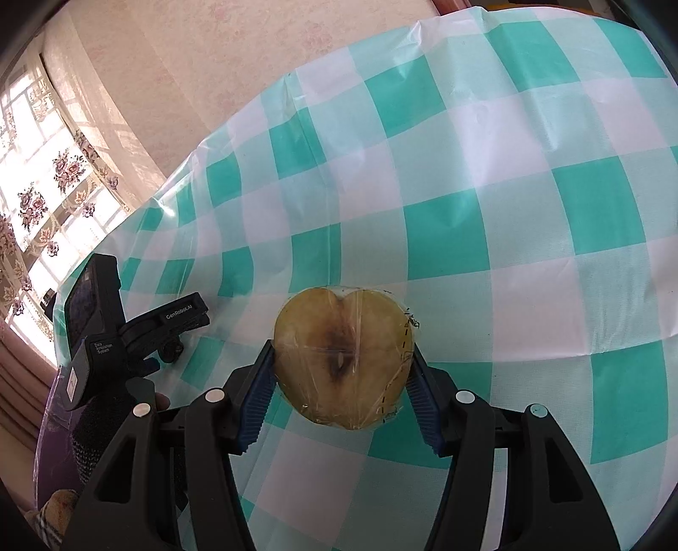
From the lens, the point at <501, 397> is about 10.0 centimetres away.
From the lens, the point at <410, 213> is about 18.2 centimetres away.
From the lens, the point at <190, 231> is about 33.2 centimetres away.
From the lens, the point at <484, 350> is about 12.0 centimetres away.
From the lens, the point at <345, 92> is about 17.8 centimetres away.
